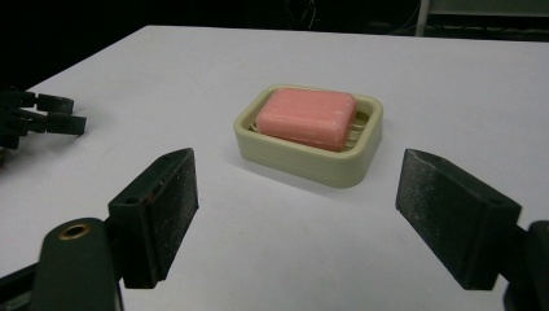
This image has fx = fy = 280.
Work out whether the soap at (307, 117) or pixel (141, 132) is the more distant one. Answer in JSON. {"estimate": "pixel (141, 132)"}
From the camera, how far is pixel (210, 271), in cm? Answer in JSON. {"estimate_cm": 19.7}
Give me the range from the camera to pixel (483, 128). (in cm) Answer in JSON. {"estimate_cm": 24.4}
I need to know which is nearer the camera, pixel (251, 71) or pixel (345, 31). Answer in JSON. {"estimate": "pixel (251, 71)"}
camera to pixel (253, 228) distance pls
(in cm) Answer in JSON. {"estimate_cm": 21.5}
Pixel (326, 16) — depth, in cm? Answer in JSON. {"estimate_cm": 156.6}
